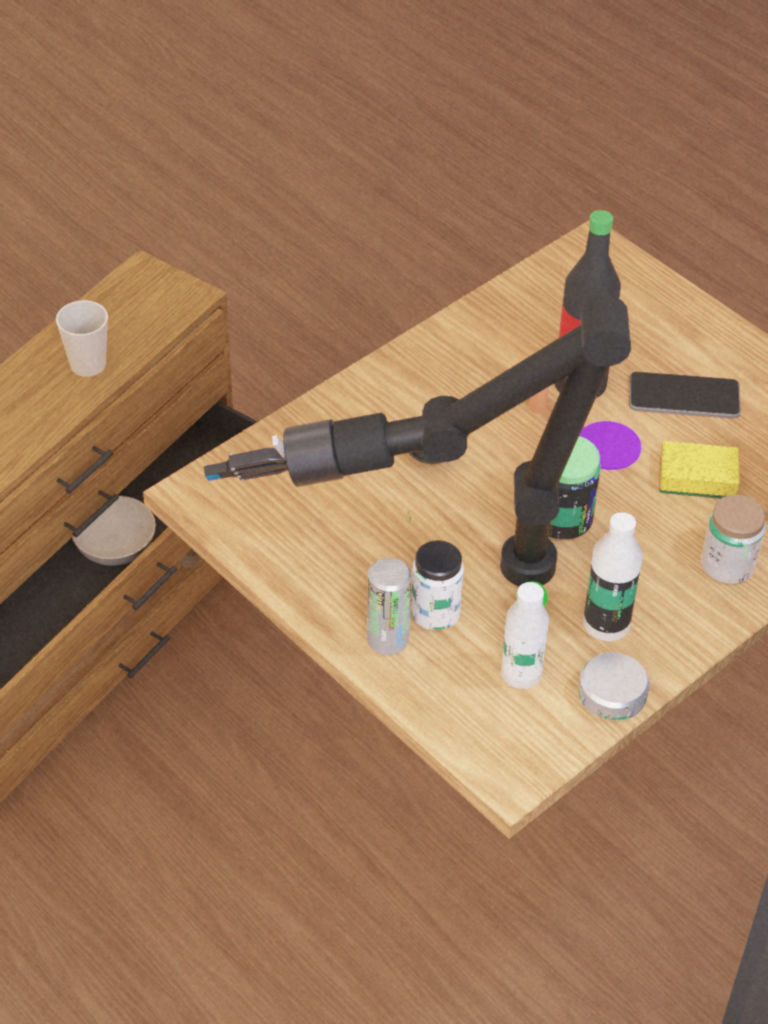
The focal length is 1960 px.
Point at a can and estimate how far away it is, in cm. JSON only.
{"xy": [388, 606], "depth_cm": 238.2}
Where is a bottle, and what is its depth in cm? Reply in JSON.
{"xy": [525, 638], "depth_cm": 235.3}
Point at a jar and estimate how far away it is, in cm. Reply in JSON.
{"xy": [733, 539], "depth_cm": 248.2}
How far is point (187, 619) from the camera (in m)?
3.67
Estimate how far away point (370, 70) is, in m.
4.82
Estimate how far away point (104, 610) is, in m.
3.30
